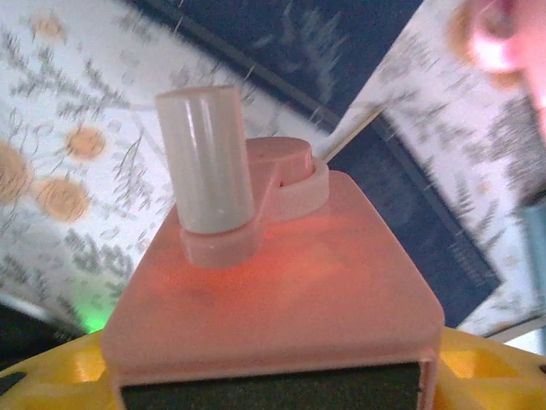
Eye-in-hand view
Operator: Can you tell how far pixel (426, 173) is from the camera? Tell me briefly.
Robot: About 25.8 cm.
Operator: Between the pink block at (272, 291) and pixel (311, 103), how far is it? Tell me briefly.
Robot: 18.8 cm or so.
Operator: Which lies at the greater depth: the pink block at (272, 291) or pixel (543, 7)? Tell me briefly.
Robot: That would be pixel (543, 7).
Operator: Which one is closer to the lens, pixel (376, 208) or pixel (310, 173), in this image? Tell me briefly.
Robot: Should be pixel (310, 173).
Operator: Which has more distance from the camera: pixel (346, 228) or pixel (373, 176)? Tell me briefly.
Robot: Pixel (373, 176) is the more distant one.
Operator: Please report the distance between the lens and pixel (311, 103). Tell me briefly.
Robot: Approximately 22.7 cm.
